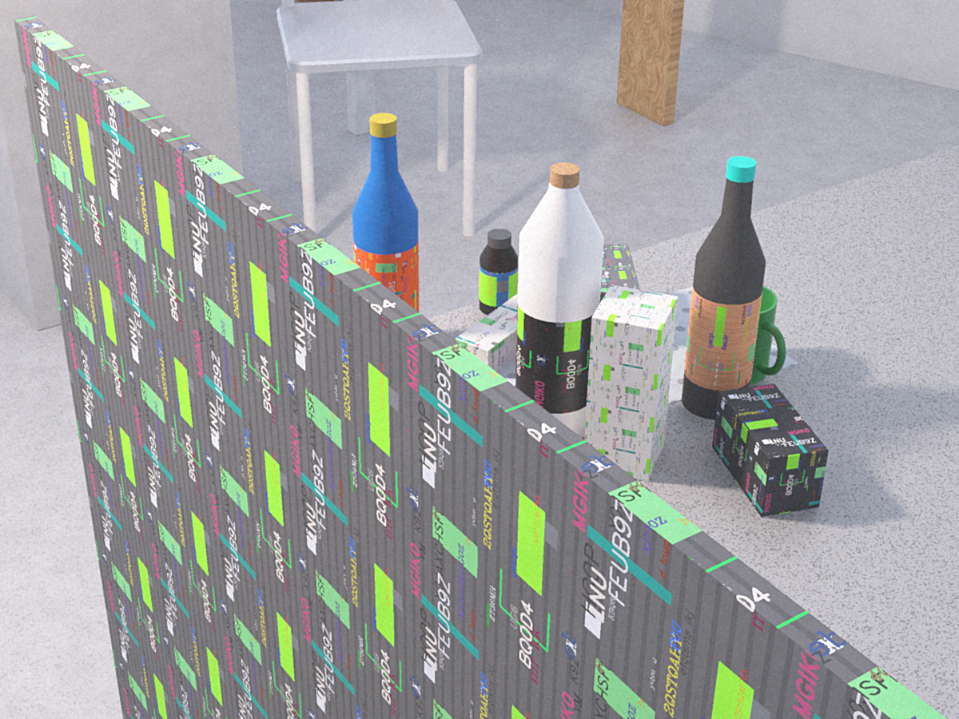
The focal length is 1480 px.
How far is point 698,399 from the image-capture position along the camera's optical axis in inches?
65.85

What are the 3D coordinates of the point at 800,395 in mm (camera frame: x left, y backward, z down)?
(-375, -1727, 42)

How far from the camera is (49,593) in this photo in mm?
2434

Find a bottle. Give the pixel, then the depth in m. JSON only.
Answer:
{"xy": [497, 271], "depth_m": 1.839}

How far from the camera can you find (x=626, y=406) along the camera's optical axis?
1539mm

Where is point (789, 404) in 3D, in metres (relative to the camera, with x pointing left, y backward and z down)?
(-0.329, -1.573, 0.048)

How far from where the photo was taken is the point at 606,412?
1.55m

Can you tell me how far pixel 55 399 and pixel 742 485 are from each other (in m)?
1.76

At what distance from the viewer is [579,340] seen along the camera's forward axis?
1.57 m

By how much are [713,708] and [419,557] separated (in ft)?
0.97

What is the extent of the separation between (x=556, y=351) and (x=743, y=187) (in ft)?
0.85

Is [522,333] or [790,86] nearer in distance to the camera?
[522,333]

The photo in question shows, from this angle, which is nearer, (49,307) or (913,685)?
(913,685)

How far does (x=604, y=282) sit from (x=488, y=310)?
0.17 meters

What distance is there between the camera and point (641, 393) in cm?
152.4

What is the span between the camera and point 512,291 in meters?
1.86

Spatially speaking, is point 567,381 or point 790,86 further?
point 790,86

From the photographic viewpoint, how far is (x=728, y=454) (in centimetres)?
159.0
